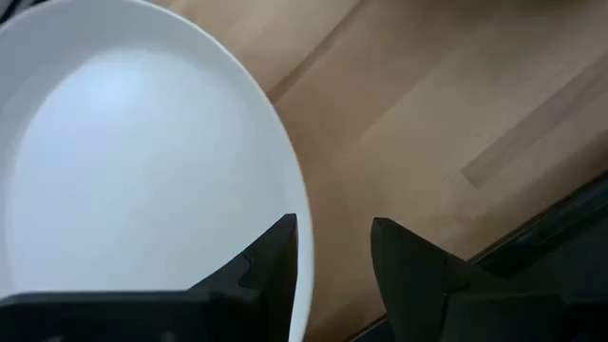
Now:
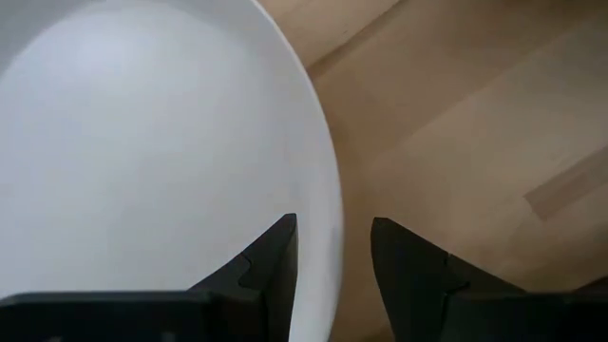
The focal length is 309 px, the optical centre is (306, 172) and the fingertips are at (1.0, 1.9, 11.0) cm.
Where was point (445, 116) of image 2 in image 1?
[388, 114]
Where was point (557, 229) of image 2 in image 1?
[489, 195]
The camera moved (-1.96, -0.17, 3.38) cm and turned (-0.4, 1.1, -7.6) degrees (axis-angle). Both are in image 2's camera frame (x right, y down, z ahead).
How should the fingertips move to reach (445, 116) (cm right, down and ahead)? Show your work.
Match in image 1: (388, 114)
Lens distortion: small
Corrected for the turn = (388, 114) rotated by (0.4, -1.1, 7.6) degrees = (389, 123)
Shift in x = 389 - 445 = -56 px
Pixels from centre = 389 - 306 = 83 px
Depth = (focal length * move right - pixels from centre * move ahead) / shift = (309 * (-1.96) - 83 * 3.38) / (-56) = (-605.64 - 280.54) / (-56) = -886.18 / (-56) = 15.8 cm
Right of the camera = (x - centre x) * depth / focal length = (445 - 306) * 15.8 / 309 = 7.1 cm
Down from the camera = (y - centre y) * depth / focal length = (116 - 172) * 15.8 / 309 = -2.9 cm
Offset = (right, down, depth) - fingertips = (7.1, -2.9, 15.8) - (1.0, 1.9, 11.0) = (6.1, -4.8, 4.8) cm
Would closing now pinch that exact spot? no
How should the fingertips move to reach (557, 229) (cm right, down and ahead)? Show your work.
Match in image 1: (489, 195)
Lens distortion: small
Corrected for the turn = (489, 195) rotated by (0.4, -1.1, 7.6) degrees = (477, 216)
Shift in x = 477 - 557 = -80 px
Pixels from centre = 477 - 306 = 171 px
Depth = (focal length * move right - pixels from centre * move ahead) / shift = (309 * (-1.96) - 171 * 3.38) / (-80) = (-605.64 - 577.98) / (-80) = -1183.62 / (-80) = 14.8 cm
Right of the camera ≈ 12.2 cm
Down from the camera ≈ 2.8 cm
Offset = (right, down, depth) - fingertips = (12.2, 2.8, 14.8) - (1.0, 1.9, 11.0) = (11.2, 0.9, 3.8) cm
Would closing now pinch that exact spot? no
